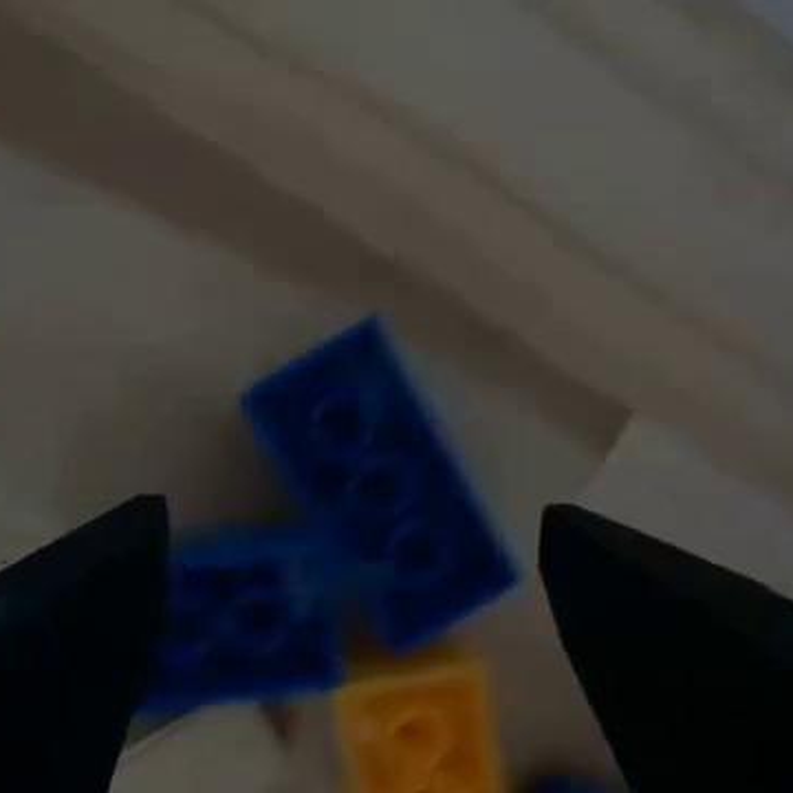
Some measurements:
Estimate the width of the blue brick at [340, 419]: is it above 2cm? (yes/no) Yes.
If you start at the yellow brick at [417, 745] and move toward the blue brick at [340, 419] in the picture, do you go down or up? up
